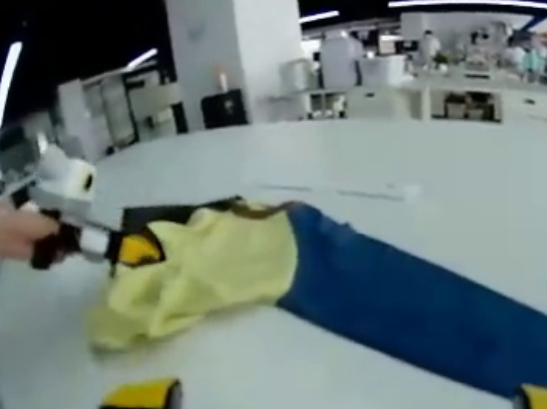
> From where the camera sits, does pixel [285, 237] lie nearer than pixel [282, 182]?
Yes
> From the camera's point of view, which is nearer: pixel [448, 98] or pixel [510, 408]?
pixel [510, 408]
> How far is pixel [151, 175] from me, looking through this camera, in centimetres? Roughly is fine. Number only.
97
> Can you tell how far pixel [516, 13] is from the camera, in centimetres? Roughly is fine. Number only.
401
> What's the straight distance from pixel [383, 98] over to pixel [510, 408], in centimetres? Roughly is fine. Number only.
246
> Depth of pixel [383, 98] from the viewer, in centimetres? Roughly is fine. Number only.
230
